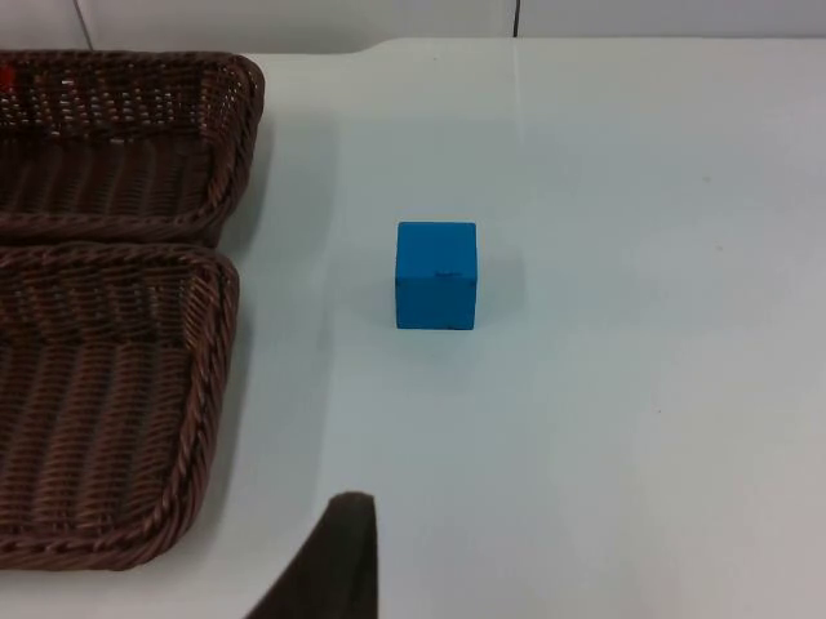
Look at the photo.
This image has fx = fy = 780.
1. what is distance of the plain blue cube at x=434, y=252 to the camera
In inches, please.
18.7
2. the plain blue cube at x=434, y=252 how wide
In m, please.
0.048
